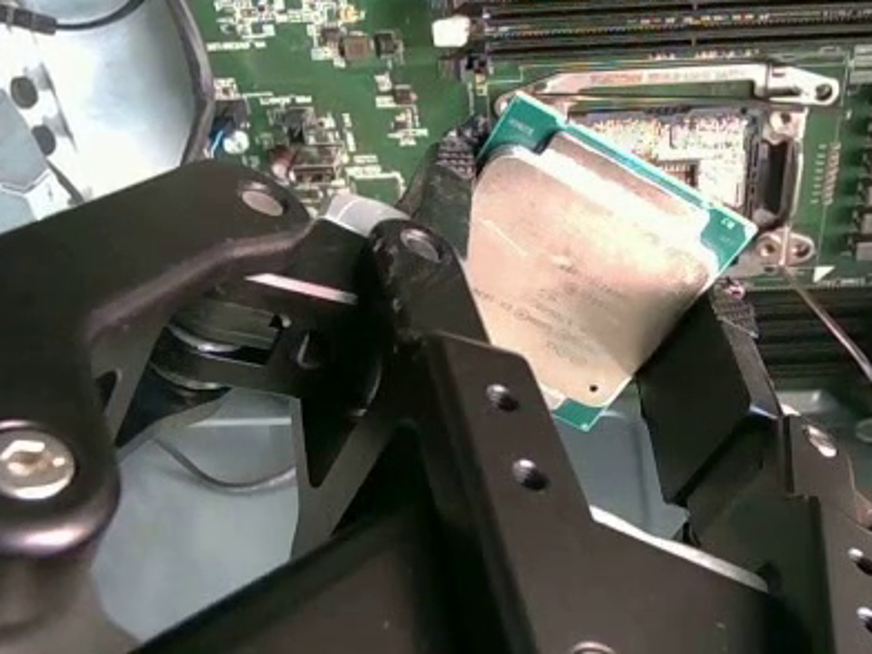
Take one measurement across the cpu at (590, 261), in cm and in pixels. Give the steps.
Actual span: about 4.3 cm
Edges: (476, 159), (667, 329)
Span in the image = sqrt((667 - 476)^2 + (329 - 159)^2) = 256 px
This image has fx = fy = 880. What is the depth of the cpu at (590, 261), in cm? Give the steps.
Distance = focal length * actual span / span in the image = 880 * 4.3 / 256 = 14.8 cm
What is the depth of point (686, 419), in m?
0.139
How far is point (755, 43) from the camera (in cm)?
25.5
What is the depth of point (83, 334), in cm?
7.6
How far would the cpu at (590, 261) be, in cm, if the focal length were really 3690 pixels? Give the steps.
Distance = focal length * actual span / span in the image = 3690 * 4.3 / 256 = 62.0 cm
